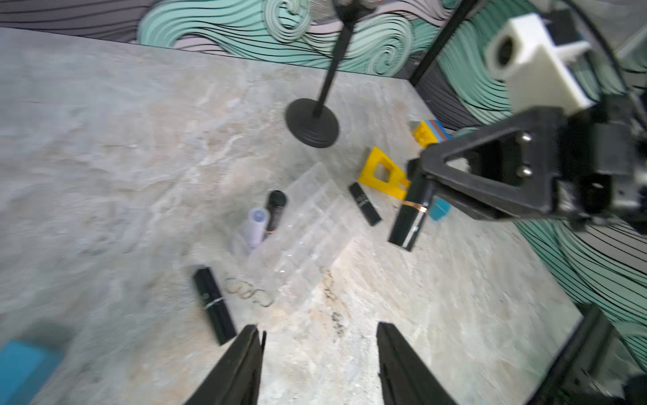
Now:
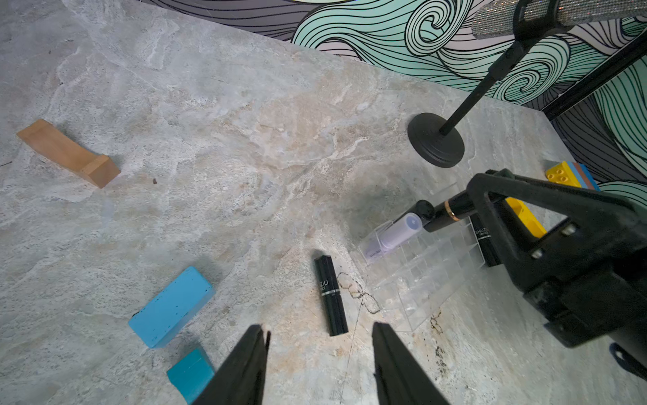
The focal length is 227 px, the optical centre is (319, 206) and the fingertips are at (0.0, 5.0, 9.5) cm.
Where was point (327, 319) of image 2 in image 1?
[215, 331]
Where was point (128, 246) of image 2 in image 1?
out of view
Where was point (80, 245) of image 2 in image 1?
out of view
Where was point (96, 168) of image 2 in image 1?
out of view
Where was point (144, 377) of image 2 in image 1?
out of view
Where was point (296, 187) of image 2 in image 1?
[162, 205]
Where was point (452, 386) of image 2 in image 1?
[350, 341]
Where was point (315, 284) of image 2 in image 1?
[198, 300]
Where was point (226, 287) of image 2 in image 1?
[81, 344]
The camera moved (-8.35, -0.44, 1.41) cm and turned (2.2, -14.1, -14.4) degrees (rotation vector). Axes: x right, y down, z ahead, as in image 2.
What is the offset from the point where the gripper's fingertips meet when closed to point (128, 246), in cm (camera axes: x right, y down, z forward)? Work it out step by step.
Match in image 1: out of view, so can't triangulate
Estimated depth ≈ 22.0 cm
Right of the camera ≈ -18.5 cm
Down from the camera ≈ 3.6 cm
From the fingertips = (right, down, depth) − fingertips = (-18.5, 3.6, 22.0) − (0.0, 5.0, 9.5) = (-18.5, -1.4, 12.5) cm
Would closing now pinch that exact spot? no
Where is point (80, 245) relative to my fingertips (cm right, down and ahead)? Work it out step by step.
Match in image 1: out of view, so can't triangulate
Estimated depth ≈ 21.1 cm
Right of the camera ≈ -22.2 cm
Down from the camera ≈ 3.4 cm
From the fingertips = (right, down, depth) − fingertips = (-22.2, 3.4, 21.1) − (0.0, 5.0, 9.5) = (-22.2, -1.6, 11.6) cm
Would closing now pinch that exact spot? no
